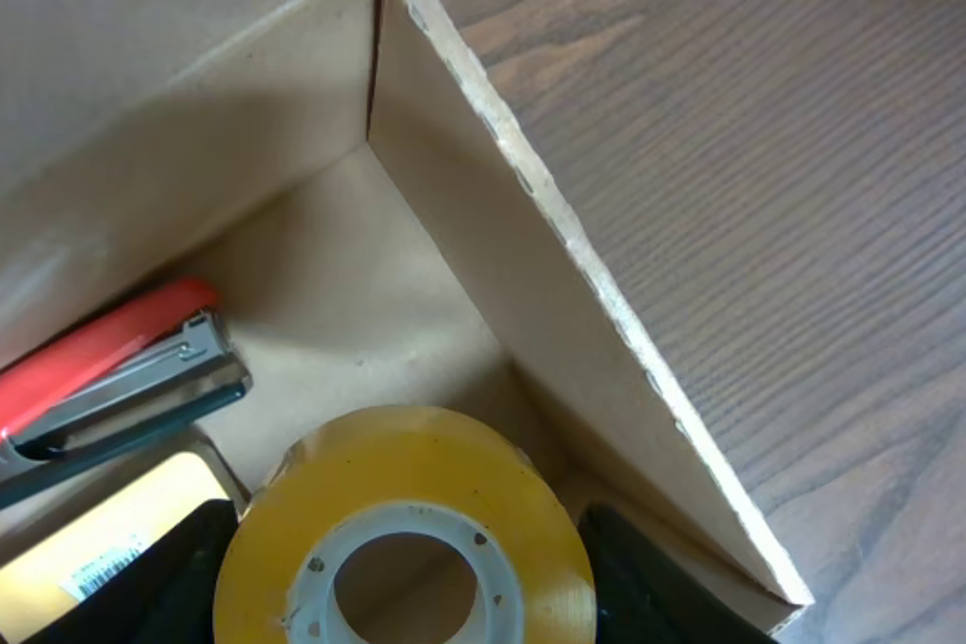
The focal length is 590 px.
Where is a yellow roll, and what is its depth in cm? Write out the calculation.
Pixel: (404, 470)
Opposite edges: (238, 529), (574, 529)
Span in the image = 574 - 238 = 336 px
True span ~ 4.5 cm
Depth = focal length * true span / span in the image = 590 * 4.5 / 336 = 7.9 cm
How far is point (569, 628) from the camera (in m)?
0.08
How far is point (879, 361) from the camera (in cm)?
21.0
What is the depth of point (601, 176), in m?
0.20
